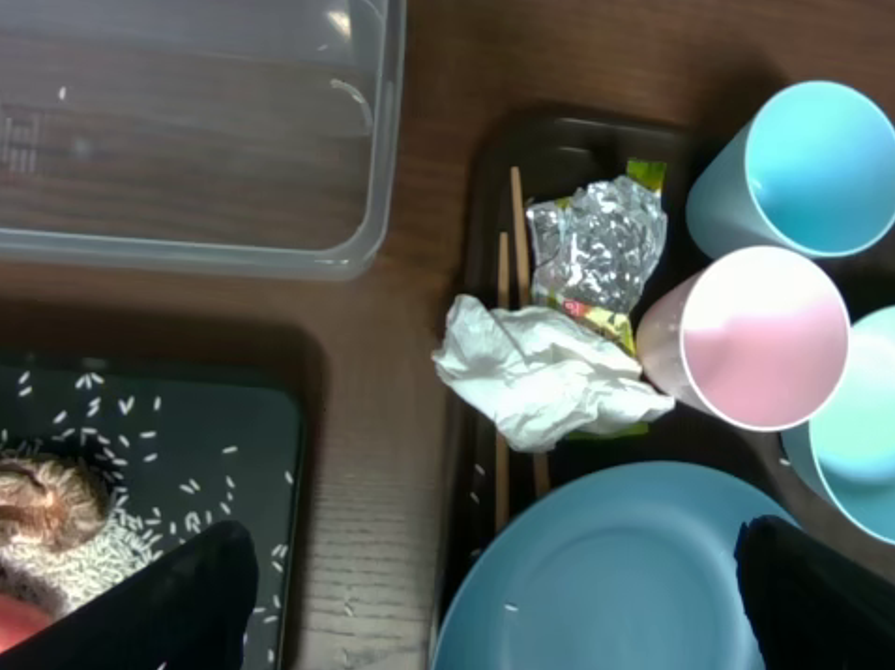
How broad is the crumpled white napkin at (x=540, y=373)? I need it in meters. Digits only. 0.065
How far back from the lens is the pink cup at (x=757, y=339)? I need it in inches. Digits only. 11.6
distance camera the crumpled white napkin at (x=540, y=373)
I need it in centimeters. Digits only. 29.0
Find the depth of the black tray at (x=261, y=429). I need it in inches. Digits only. 11.9
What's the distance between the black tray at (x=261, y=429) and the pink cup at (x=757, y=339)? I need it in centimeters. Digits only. 24.8
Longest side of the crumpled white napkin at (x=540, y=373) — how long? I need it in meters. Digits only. 0.100
